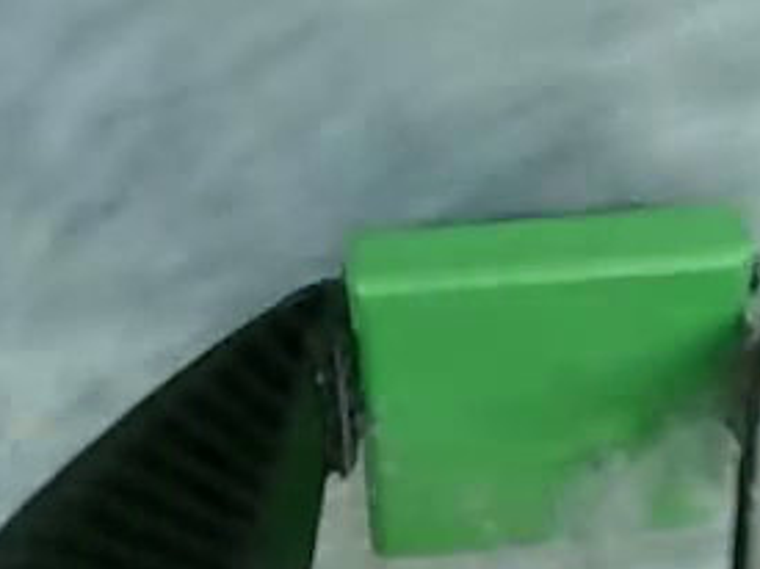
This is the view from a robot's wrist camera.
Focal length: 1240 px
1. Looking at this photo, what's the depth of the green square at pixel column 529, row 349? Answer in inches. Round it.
Approximately 5 inches
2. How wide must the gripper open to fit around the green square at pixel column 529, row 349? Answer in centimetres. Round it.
Approximately 3 centimetres
